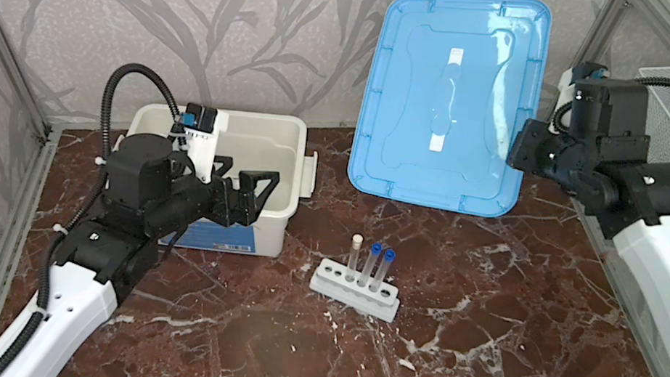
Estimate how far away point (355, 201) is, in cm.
111.7
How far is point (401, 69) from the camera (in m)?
0.863
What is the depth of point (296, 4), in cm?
106.0
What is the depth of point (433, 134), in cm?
81.4
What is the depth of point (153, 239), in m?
0.570
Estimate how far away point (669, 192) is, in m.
0.488
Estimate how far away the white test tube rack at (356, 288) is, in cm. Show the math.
Edges: (311, 269), (400, 306)
Real size ≈ 16.5 cm
Apparent size = √((400 - 311)² + (306 - 269)²) = 96 px
Focal length ≈ 530 px
Distance = focal length × real size / apparent size = 530 × 16.5 / 96 = 91.1 cm
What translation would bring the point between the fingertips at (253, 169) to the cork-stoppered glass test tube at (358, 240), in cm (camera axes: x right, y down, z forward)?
16.6, 11.4, 12.0
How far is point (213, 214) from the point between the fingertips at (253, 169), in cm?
10.5
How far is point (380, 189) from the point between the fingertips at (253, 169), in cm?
21.0
